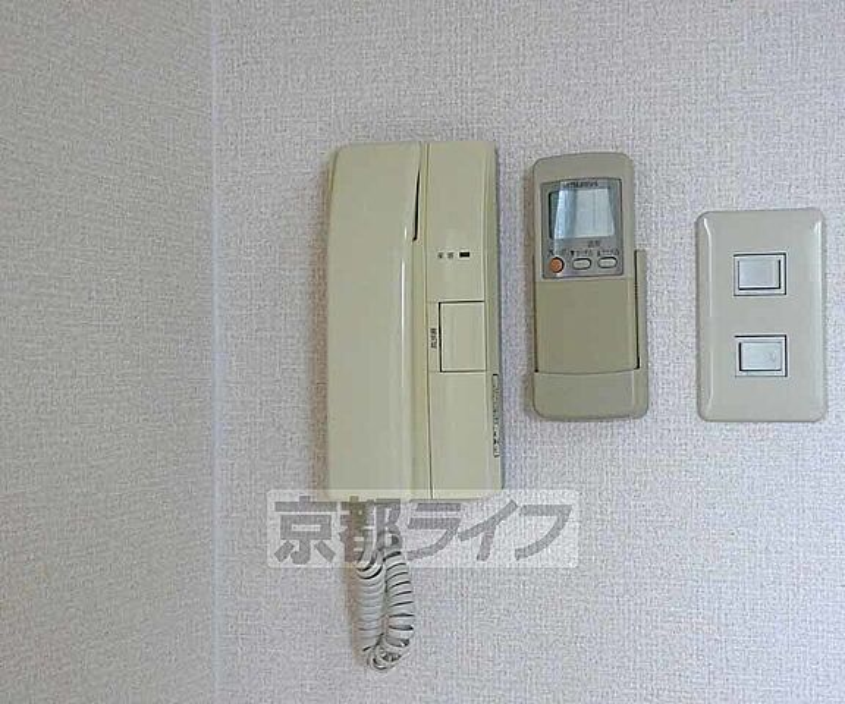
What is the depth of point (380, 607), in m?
0.894
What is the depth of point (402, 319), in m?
0.872
